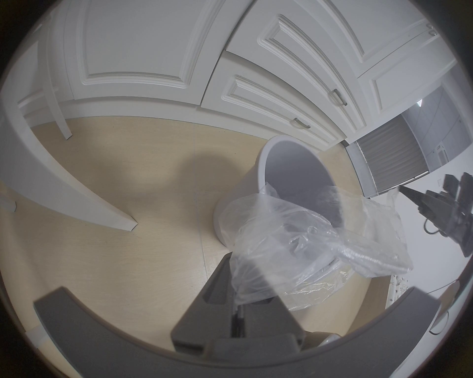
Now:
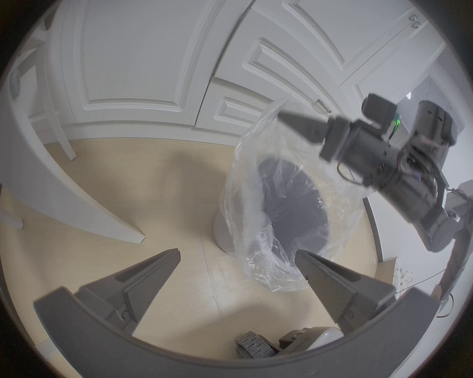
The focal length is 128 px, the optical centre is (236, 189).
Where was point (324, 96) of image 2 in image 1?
[341, 86]
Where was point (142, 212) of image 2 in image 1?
[135, 197]
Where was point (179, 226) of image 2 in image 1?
[175, 214]
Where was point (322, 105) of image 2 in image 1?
[338, 96]
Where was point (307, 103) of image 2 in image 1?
[323, 92]
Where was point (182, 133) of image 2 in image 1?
[185, 114]
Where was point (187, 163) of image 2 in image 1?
[189, 145]
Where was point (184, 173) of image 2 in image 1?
[184, 156]
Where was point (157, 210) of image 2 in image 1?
[152, 195]
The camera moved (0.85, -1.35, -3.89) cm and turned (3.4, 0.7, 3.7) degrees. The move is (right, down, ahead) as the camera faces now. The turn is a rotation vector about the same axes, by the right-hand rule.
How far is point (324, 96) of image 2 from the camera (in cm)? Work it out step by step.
Same point in image 1: (341, 86)
Lens distortion: too large to triangulate
Depth by eye ≈ 32.7 cm
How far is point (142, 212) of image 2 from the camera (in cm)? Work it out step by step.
Same point in image 1: (135, 197)
Lens distortion: too large to triangulate
Depth by eye ≈ 29.7 cm
